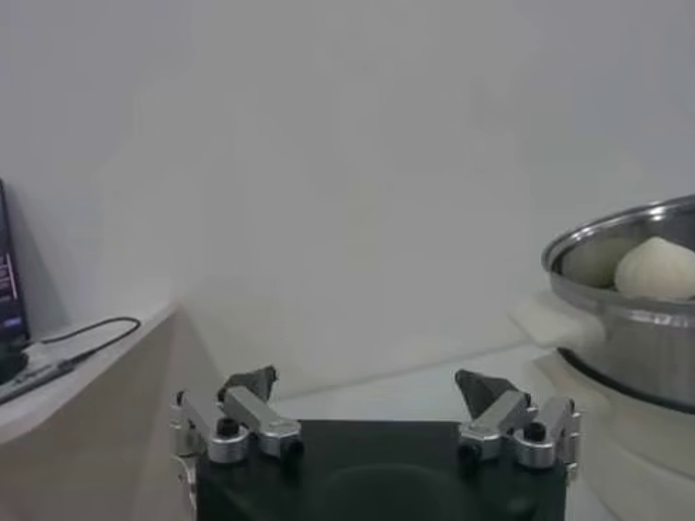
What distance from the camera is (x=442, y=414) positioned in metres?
0.605

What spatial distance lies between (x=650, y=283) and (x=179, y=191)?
624 millimetres

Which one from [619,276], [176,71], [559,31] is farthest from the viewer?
[176,71]

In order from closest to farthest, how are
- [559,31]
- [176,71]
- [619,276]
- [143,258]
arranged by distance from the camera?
[619,276]
[559,31]
[176,71]
[143,258]

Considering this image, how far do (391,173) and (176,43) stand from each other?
366 mm

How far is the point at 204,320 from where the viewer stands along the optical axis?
0.750 meters

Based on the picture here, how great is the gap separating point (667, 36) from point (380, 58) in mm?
385

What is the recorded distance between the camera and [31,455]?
0.824 meters

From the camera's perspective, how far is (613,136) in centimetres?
64.7

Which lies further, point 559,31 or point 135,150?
point 135,150

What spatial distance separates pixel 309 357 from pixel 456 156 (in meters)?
0.383

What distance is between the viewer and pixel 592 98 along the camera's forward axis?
25.21 inches

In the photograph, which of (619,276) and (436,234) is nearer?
(619,276)

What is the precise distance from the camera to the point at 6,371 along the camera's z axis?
521 mm

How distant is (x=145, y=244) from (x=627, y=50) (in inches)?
29.69

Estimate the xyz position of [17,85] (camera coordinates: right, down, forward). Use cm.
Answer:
(-50.3, -26.6, 70.6)

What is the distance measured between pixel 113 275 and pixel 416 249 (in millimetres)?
484

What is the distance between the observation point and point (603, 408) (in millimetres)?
345

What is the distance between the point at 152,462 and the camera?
806mm

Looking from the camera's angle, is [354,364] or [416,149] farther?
[354,364]

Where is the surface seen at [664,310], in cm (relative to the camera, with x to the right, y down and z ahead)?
(19.1, 3.0, 27.7)

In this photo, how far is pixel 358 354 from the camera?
741mm

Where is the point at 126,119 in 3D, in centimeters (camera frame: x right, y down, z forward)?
(-33.4, -21.2, 70.1)
